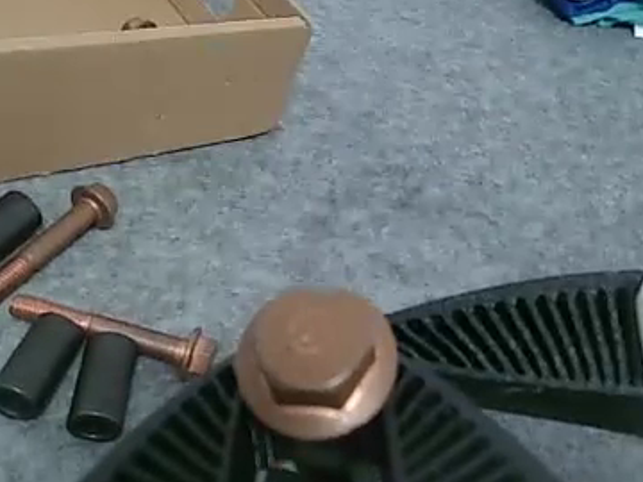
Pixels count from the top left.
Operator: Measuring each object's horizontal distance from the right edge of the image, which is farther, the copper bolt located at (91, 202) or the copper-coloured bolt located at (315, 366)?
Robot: the copper bolt
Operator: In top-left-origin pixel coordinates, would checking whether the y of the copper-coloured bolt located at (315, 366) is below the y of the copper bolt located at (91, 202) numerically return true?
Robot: no
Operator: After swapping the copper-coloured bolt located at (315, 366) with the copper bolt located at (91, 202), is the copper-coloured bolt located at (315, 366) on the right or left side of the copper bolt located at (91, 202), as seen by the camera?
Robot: left
